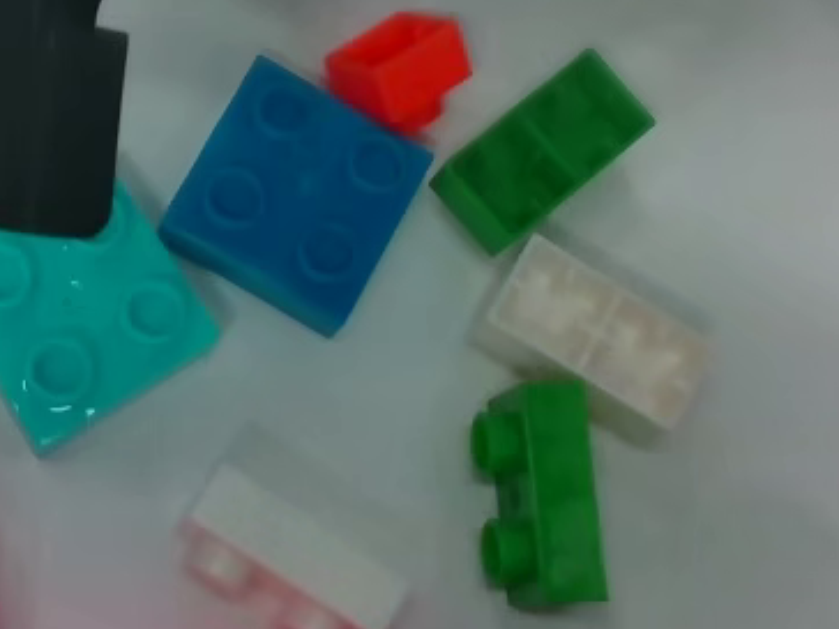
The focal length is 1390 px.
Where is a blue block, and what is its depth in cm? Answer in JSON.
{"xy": [298, 194], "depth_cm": 20.6}
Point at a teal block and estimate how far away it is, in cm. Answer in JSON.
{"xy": [72, 328], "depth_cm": 19.9}
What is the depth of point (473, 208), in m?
0.209
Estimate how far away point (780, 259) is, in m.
0.226
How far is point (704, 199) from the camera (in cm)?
22.6
